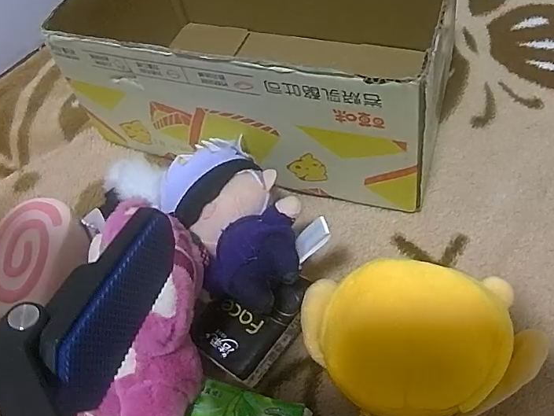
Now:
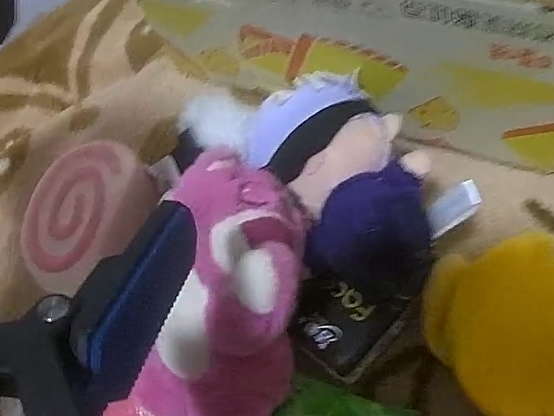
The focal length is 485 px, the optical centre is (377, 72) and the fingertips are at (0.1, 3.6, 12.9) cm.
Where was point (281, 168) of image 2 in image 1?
[184, 214]
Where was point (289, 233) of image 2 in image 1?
[190, 264]
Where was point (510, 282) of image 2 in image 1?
[373, 299]
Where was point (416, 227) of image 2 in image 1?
[286, 256]
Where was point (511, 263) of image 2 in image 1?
[372, 284]
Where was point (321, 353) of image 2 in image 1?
[223, 361]
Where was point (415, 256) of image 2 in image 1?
[285, 278]
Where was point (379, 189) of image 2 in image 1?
[259, 228]
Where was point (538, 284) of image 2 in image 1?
[398, 300]
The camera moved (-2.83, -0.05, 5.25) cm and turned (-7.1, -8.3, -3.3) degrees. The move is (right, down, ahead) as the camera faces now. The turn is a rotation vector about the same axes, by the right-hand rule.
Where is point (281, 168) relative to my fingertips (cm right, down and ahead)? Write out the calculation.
In image 1: (184, 214)
Lens distortion: too large to triangulate
Depth by eye ≈ 19.6 cm
Right of the camera ≈ -4.0 cm
Down from the camera ≈ 4.0 cm
Offset = (right, down, depth) − fingertips = (-4.0, 4.0, 19.6) − (0.1, 3.6, 12.9) = (-4.1, 0.4, 6.7) cm
Between the fingers? no
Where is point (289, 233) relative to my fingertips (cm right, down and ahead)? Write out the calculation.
In image 1: (190, 264)
Lens distortion: too large to triangulate
Depth by eye ≈ 15.6 cm
Right of the camera ≈ -3.0 cm
Down from the camera ≈ 5.4 cm
Offset = (right, down, depth) − fingertips = (-3.0, 5.4, 15.6) − (0.1, 3.6, 12.9) = (-3.1, 1.8, 2.7) cm
Between the fingers? no
